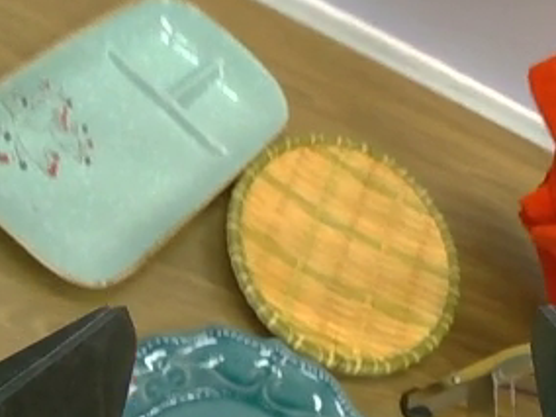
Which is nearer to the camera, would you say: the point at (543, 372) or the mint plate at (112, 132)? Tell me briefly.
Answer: The point at (543, 372) is closest.
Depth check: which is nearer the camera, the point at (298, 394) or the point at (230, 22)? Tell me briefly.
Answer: The closer one is the point at (298, 394).
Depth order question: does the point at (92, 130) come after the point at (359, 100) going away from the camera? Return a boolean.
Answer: false
